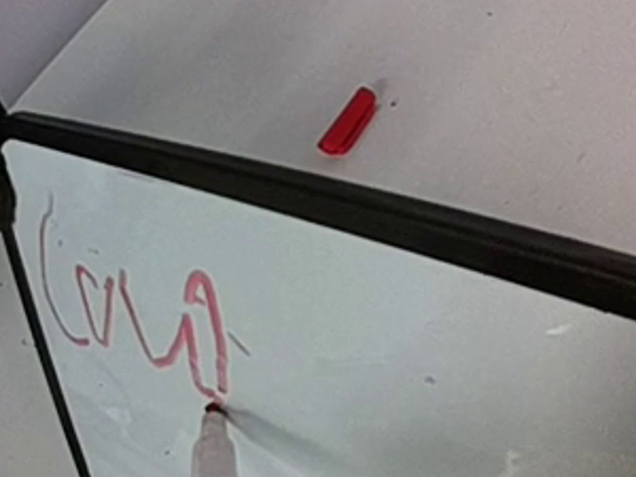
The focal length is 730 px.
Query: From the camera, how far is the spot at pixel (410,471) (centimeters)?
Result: ~11.1 centimeters
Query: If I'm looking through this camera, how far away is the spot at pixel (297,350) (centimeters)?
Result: ~11.7 centimeters
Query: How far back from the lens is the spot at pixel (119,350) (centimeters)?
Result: ~16.1 centimeters
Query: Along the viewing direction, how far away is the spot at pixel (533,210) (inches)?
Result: ~12.6 inches
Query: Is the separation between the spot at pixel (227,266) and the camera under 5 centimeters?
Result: No
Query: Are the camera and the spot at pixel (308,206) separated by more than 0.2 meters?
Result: No
